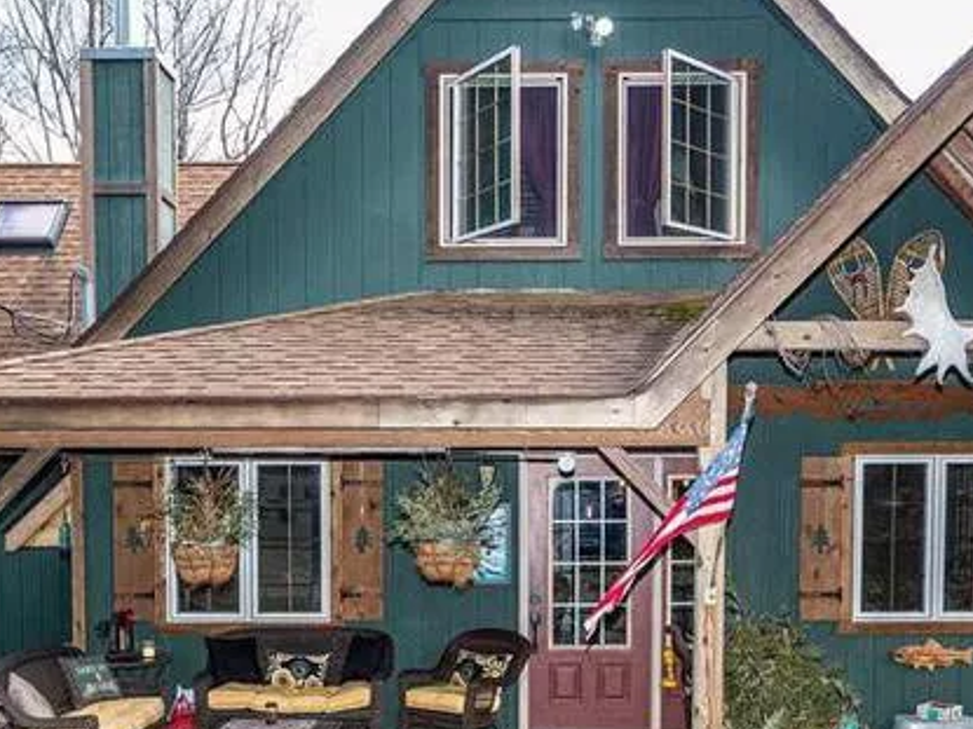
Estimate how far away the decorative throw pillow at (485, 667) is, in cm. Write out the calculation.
Opposite edges: (455, 665), (508, 671)
Actual size ≈ 35.5 cm
Size in pixels = √((508 − 455)² + (671 − 665)²) = 53 px
Focal length ≈ 1120 px
Depth = focal length × actual size / size in pixels = 1120 × 35.5 / 53 = 750.2 cm
